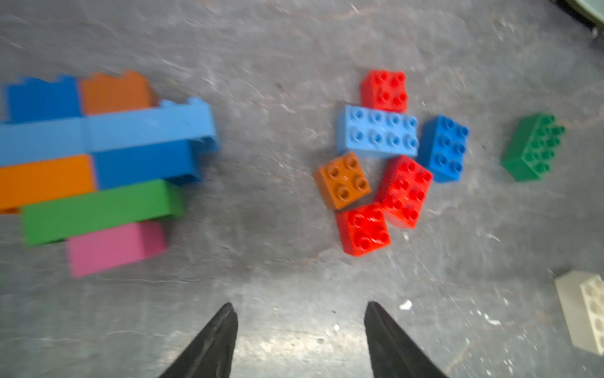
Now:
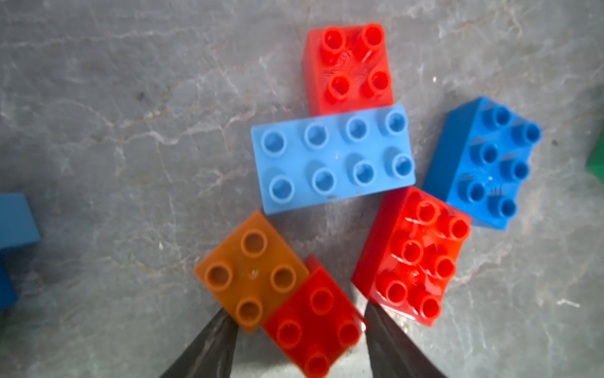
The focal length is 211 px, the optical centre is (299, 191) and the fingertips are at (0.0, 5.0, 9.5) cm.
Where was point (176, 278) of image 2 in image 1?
[287, 184]
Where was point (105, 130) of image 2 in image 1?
[259, 99]
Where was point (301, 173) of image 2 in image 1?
[367, 133]
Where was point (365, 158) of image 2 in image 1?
[396, 135]
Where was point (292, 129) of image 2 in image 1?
[366, 110]
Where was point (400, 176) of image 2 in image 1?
[411, 147]
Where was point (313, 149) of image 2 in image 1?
[374, 122]
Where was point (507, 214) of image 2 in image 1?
[459, 171]
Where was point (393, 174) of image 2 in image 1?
[408, 145]
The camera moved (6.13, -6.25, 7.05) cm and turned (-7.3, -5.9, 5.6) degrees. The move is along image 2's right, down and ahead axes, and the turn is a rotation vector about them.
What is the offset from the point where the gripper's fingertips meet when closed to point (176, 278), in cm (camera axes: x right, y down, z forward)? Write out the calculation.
In image 1: (287, 184)
Lens distortion: small
Without the rotation = (287, 184) rotated by (7.3, 5.9, -5.6) degrees = (307, 157)
Parallax in x = 307 − 176 = 131 px
Pixels from centre = 307 − 299 = 8 px
Depth = (focal length × move right − pixels from centre × move ahead) / parallax = (211 × 6.13 − 8 × 7.05) / 131 = (1293.43 − 56.4) / 131 = 1237.03 / 131 = 9.4 cm
Right of the camera ≈ -5.5 cm
Down from the camera ≈ 3.6 cm
Offset = (right, down, depth) − fingertips = (-5.5, 3.6, 9.4) − (0.0, 5.0, 9.5) = (-5.5, -1.4, -0.1) cm
Between the fingers? no
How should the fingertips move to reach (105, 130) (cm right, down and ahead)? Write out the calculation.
In image 1: (259, 99)
Lens distortion: small
Without the rotation = (259, 99) rotated by (7.3, 5.9, -5.6) degrees = (269, 71)
Parallax in x = 269 − 105 = 164 px
Pixels from centre = 269 − 299 = -30 px
Depth = (focal length × move right − pixels from centre × move ahead) / parallax = (211 × 6.13 − (-30) × 7.05) / 164 = (1293.43 − (-211.5)) / 164 = 1504.93 / 164 = 9.2 cm
Right of the camera = (x − centre x) × depth / focal length = (105 − 299) × 9.2 / 211 = -8.5 cm
Down from the camera = (y − centre y) × depth / focal length = (130 − 191) × 9.2 / 211 = -2.7 cm
Offset = (right, down, depth) − fingertips = (-8.5, -2.7, 9.2) − (0.0, 5.0, 9.5) = (-8.5, -7.7, -0.3) cm
Between the fingers? no
